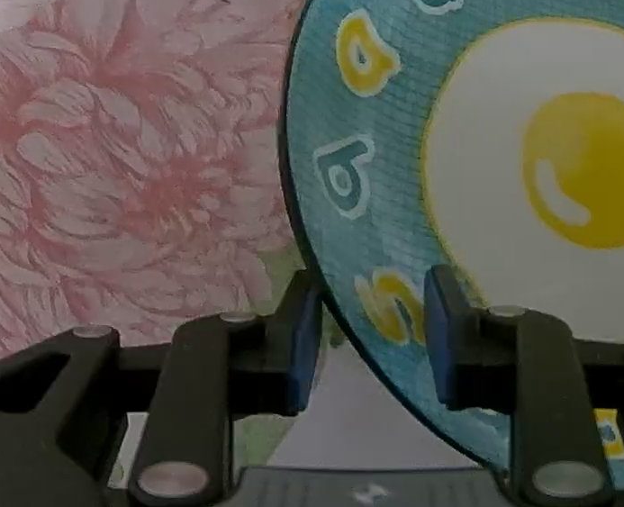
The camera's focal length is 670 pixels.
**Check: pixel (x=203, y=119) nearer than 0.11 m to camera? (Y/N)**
N.

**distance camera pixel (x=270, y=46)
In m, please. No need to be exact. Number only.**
0.22

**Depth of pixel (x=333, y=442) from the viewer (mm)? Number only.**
204

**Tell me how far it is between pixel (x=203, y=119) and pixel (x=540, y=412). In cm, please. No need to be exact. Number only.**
17

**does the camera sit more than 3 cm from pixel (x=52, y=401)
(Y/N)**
Y.

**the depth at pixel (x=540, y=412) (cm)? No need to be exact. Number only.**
7

